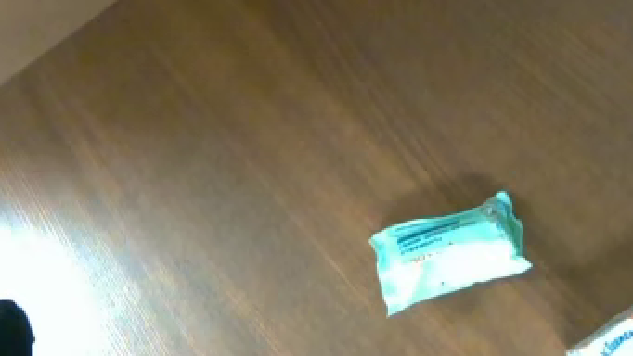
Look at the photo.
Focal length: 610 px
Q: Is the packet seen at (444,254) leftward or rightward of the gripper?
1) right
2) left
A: 1) right
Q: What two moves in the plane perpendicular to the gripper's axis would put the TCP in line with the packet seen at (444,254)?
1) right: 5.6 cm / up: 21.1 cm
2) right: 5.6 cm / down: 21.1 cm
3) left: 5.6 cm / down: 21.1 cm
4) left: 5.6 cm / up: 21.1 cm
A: 2) right: 5.6 cm / down: 21.1 cm
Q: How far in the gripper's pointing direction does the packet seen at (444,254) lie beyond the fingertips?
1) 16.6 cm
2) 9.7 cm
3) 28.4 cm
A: 3) 28.4 cm
